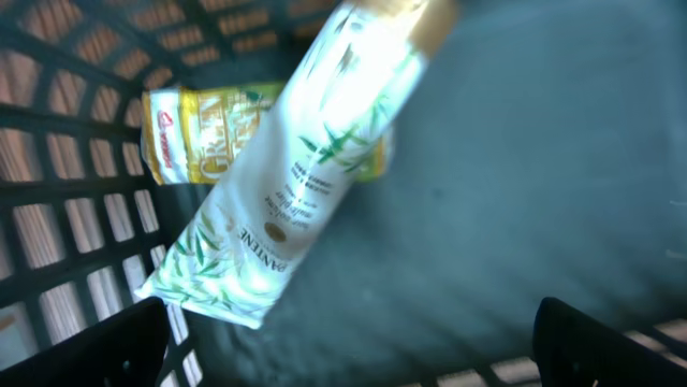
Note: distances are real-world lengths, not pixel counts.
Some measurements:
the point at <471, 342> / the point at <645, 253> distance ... 128 mm.
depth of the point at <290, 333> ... 231 mm.
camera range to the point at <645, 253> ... 226 mm.
